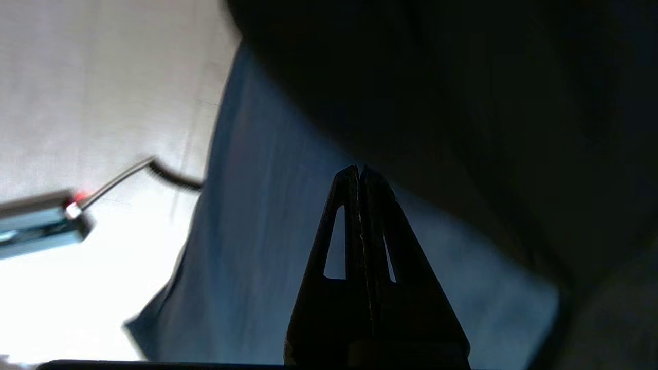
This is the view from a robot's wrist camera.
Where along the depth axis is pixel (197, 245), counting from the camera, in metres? 0.260 metres.
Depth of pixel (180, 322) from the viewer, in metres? 0.285 metres.
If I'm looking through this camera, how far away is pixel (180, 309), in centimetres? 28.6 centimetres.
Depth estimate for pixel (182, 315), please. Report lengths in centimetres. 28.4 centimetres.
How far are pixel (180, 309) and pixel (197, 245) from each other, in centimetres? 7.0 centimetres.
